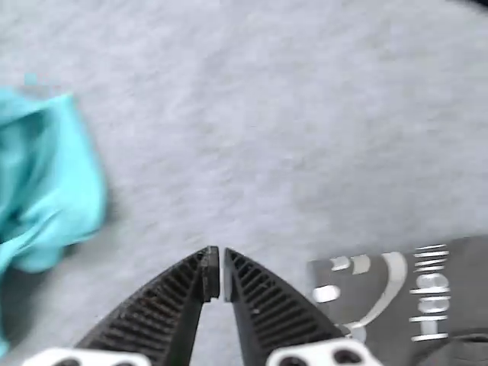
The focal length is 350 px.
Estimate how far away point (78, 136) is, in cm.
23.0
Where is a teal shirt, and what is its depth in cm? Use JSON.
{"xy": [42, 183], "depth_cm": 22.2}
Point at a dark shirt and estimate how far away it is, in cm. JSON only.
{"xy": [412, 304], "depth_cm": 25.5}
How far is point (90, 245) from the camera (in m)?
0.238
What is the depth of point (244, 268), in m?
0.107
